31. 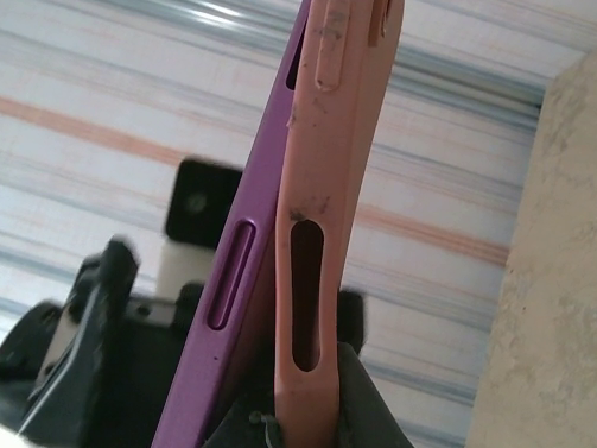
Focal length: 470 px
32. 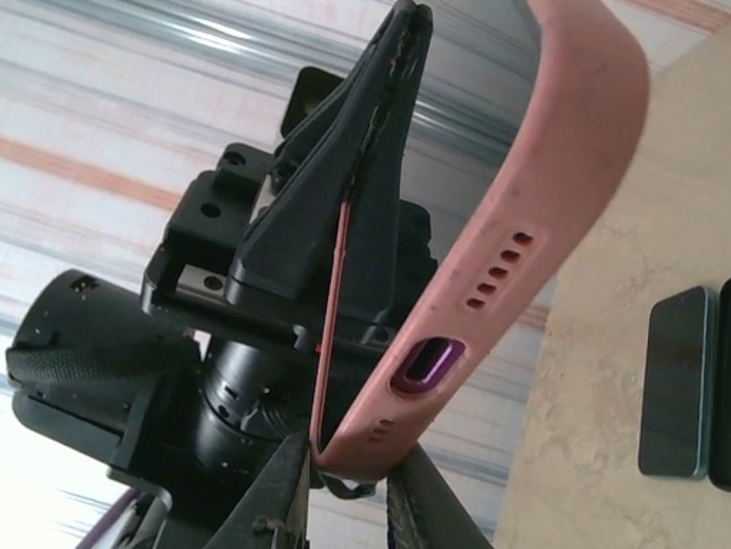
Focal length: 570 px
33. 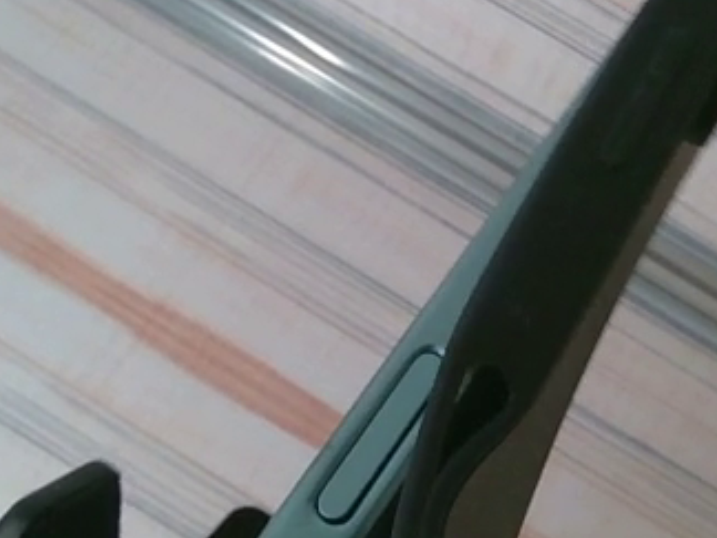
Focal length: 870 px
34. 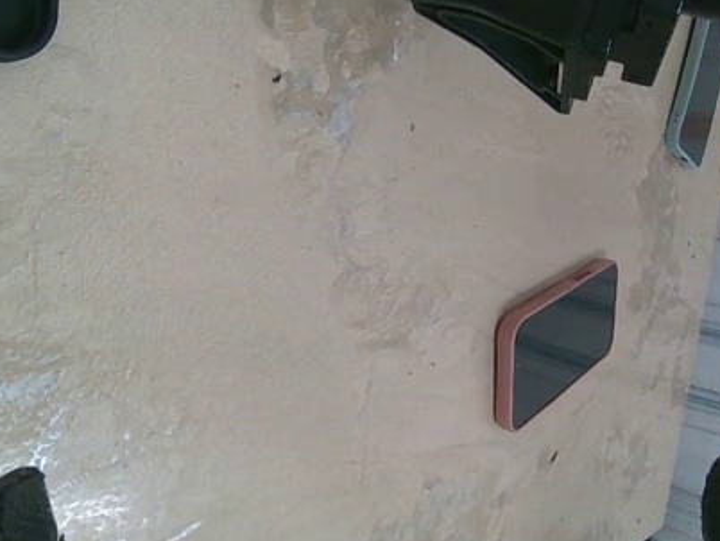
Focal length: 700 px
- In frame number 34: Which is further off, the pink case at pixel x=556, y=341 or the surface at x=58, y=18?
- The pink case at pixel x=556, y=341 sits farther back.
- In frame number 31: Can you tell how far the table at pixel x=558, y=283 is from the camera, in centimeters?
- 53.3 cm.
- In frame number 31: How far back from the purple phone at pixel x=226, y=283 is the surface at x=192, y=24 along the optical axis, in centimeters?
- I'd say 69.0 cm.
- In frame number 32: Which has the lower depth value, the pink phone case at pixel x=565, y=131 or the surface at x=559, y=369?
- It's the pink phone case at pixel x=565, y=131.
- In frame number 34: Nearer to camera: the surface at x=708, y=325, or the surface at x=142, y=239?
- The closer one is the surface at x=142, y=239.
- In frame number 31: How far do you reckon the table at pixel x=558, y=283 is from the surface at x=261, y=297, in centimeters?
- roughly 54.5 cm
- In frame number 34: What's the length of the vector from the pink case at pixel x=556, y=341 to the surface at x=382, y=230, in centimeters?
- Roughly 18.2 cm.
